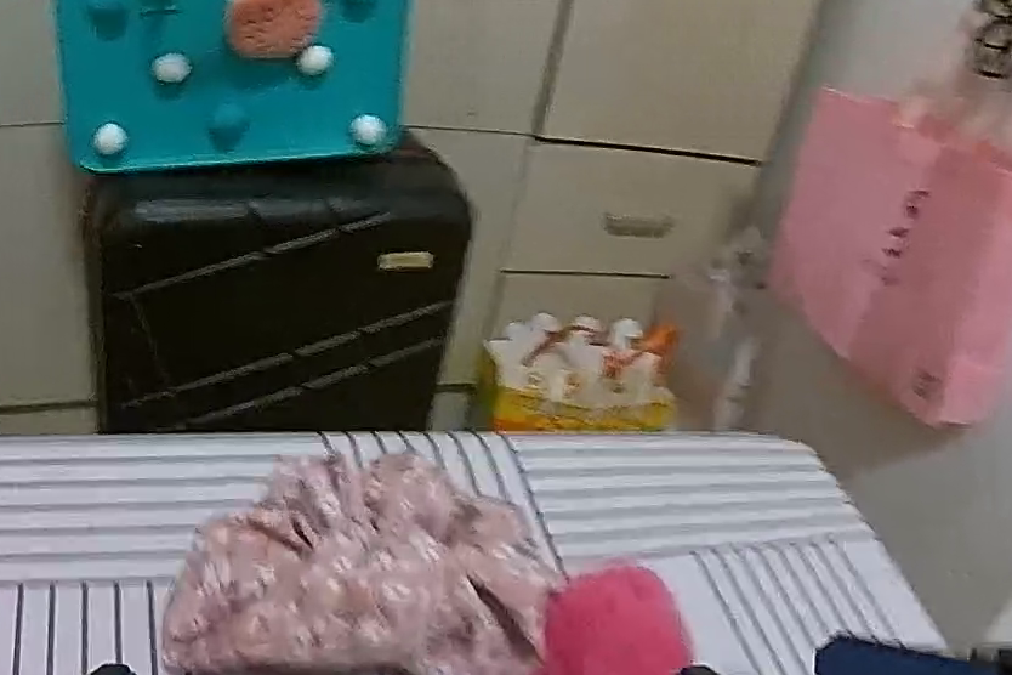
With a close-up lens at one fixed working distance, which of the pink floral cloth @ 352,567 or the pink paper bag @ 911,222 would take less scanning to image completely?
the pink floral cloth
If this photo were printed as a transparency, would the pink paper bag @ 911,222 appear on the right or left when viewed face-up?
right
